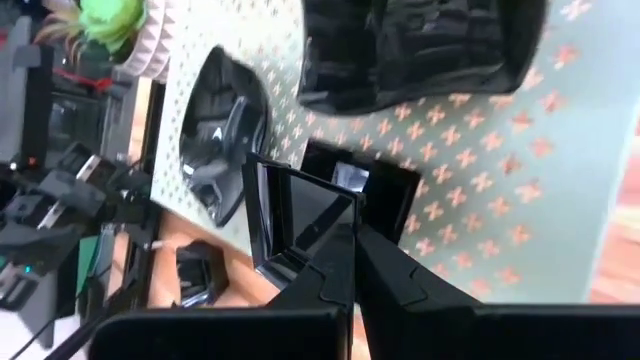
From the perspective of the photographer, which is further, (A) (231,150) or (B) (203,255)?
(B) (203,255)

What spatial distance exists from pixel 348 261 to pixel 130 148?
715 mm

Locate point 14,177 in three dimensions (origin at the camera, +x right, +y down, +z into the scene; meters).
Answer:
(-0.331, -0.003, 0.342)

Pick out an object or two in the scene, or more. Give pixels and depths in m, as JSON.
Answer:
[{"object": "small square black plate", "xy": [295, 220], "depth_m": 0.122}]

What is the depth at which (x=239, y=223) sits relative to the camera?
217 mm

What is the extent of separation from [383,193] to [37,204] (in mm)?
386

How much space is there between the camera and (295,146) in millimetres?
189

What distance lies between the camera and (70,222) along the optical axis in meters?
0.356

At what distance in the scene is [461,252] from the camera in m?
0.128

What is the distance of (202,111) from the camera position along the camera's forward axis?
0.203 meters

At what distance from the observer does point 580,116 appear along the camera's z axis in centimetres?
10.7

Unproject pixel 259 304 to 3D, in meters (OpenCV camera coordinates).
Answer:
(-0.080, 0.155, 0.402)

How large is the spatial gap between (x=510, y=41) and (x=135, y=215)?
60.7 cm

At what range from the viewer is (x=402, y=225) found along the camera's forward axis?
0.144 m

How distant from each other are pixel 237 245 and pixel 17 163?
1.047 feet

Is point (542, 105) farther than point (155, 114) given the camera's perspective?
No

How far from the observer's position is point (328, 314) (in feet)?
0.112
